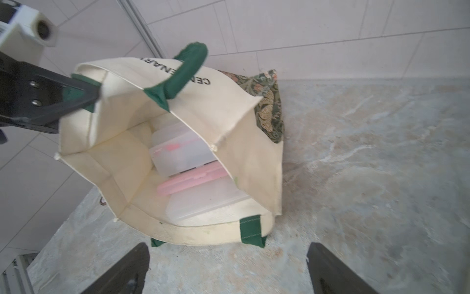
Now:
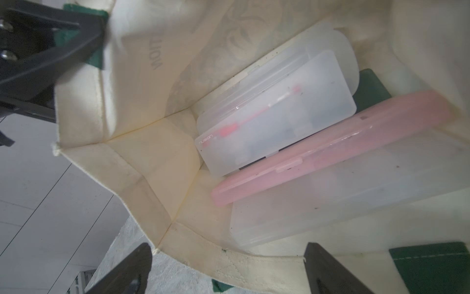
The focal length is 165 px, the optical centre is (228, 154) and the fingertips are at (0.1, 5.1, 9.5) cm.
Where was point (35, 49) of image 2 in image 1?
[48, 94]
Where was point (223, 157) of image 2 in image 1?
[169, 164]
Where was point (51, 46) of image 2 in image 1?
[62, 97]
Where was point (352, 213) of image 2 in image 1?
[228, 202]
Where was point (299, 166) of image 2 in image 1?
[205, 177]
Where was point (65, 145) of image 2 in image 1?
[63, 153]
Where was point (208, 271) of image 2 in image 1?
[148, 233]
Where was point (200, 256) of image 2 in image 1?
[144, 225]
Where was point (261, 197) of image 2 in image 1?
[186, 192]
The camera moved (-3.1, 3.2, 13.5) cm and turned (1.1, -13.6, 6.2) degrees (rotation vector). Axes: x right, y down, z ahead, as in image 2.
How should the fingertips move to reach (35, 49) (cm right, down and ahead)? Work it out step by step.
Match in image 1: (48, 94)
Lens distortion: small
With the camera's turn undone = (48, 94) rotated by (-1.1, 13.6, -6.2) degrees = (114, 123)
Shift in x = 114 - 35 = 79 px
Pixels from centre = 114 - 228 = -114 px
Depth = (focal length · move right - pixels from centre · move ahead) / shift = (165 · (-3.1) - (-114) · 13.5) / 79 = (-511.5 - (-1539)) / 79 = 1027.5 / 79 = 13.0 cm
Right of the camera ≈ -15.3 cm
Down from the camera ≈ -7.8 cm
From the fingertips = (right, down, depth) - fingertips = (-15.3, -7.8, 13.0) - (0.1, 5.1, 9.5) = (-15.4, -12.9, 3.5) cm
If I closed now, would that point be between the fingertips? no
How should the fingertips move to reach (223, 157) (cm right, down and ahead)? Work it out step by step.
Match in image 1: (169, 164)
Lens distortion: small, but non-square pixels can throw off triangulation
Depth ≈ 24.9 cm
Right of the camera = (x - centre x) · depth / focal length = (223 - 228) · 24.9 / 165 = -0.8 cm
Down from the camera = (y - centre y) · depth / focal length = (157 - 154) · 24.9 / 165 = 0.5 cm
From the fingertips = (right, down, depth) - fingertips = (-0.8, 0.5, 24.9) - (0.1, 5.1, 9.5) = (-0.9, -4.6, 15.4) cm
If I closed now, would that point be between the fingertips? no
